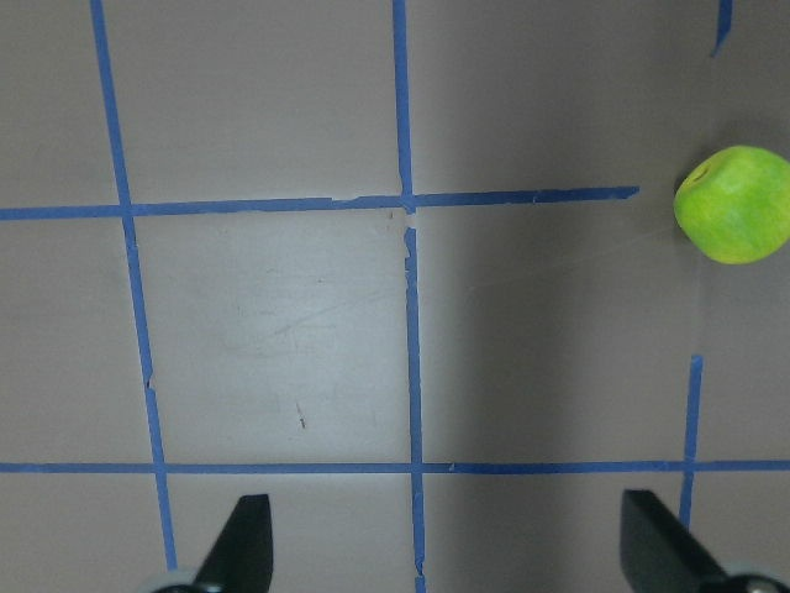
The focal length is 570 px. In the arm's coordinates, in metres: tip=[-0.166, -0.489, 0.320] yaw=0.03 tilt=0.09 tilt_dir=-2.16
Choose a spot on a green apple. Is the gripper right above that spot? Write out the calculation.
Green apple: at (733, 198)
Where the gripper would land: (435, 294)
Error right in the image ≈ 0.202 m
Error up in the image ≈ 0.075 m
Image right, in the arm's axes = (cos(yaw), sin(yaw)) = (cos(0.03), sin(0.03)) = (1.000, 0.030)
Image up, in the arm's axes = (-sin(yaw), cos(yaw)) = (-0.030, 1.000)
Move = error right × image right + error up × image up = 0.202 × (1.000, 0.030) + 0.075 × (-0.030, 1.000) = (0.200, 0.081) m
Goal = tip + move = (-0.166, -0.489) + (0.200, 0.081) = (0.034, -0.408) m
Length of the move = √(0.200² + 0.081²) = 0.216 m
Lined up (within 0.02 m)? 0.216 ≥ 0.02, so no
